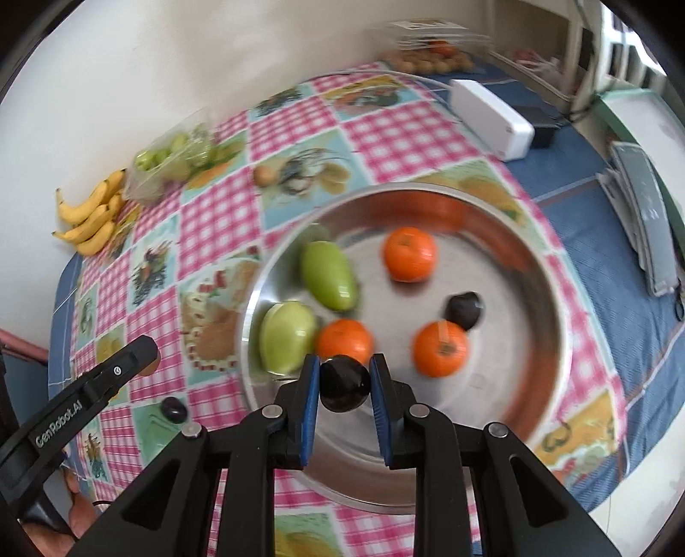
Q: Check if the spot at x=531, y=269 is closer to camera than the round dark plum at x=345, y=384. Yes or no?
A: No.
Q: The spot at x=557, y=210 is how far from the camera?
A: Approx. 179 mm.
Q: Please tell me the depth of the spot at x=526, y=172 as seen from the camera.
A: Approx. 199 mm.
